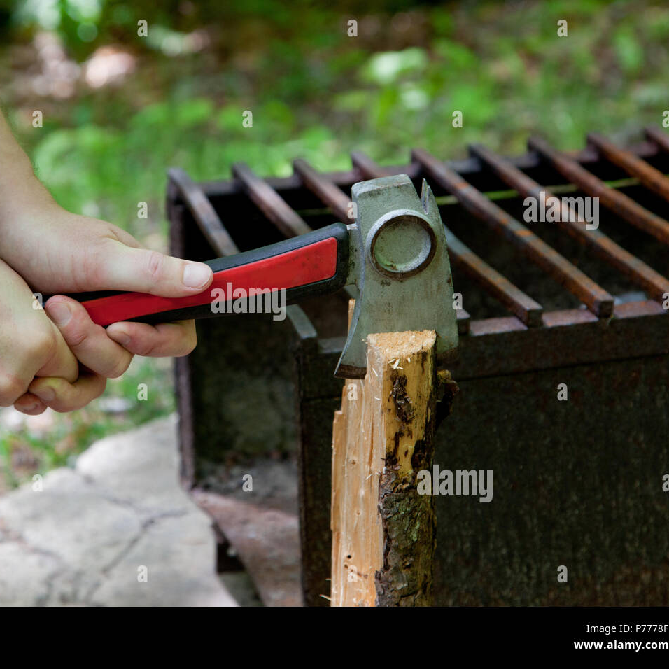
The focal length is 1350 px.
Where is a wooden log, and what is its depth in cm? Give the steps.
Location: (385, 476)
Opposite edges: (374, 604), (396, 334)
Span in the image = √((396 - 374)² + (604 - 334)²) = 271 px
Real span ≈ 16.7 cm
Depth = focal length × real span / span in the image = 1350 × 16.7 / 271 = 83.2 cm
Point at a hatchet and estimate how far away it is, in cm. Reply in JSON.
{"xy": [315, 266], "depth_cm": 82.1}
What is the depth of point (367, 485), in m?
0.839
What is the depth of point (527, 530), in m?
1.003
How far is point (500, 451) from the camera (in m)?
0.982
